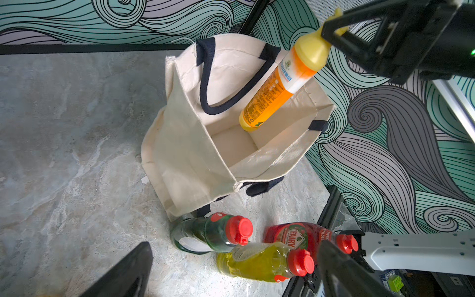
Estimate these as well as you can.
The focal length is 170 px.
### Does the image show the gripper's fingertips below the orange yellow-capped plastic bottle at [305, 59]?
yes

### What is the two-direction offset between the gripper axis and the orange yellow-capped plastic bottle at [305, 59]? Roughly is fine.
right by 4 in, then up by 4 in

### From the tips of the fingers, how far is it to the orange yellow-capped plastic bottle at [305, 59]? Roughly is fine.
approx. 10 in

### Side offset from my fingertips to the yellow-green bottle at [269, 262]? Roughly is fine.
right by 2 in

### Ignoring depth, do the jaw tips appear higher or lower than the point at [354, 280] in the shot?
higher

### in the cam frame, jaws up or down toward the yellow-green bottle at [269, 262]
down

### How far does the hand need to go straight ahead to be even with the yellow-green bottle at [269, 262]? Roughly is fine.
approx. 4 in

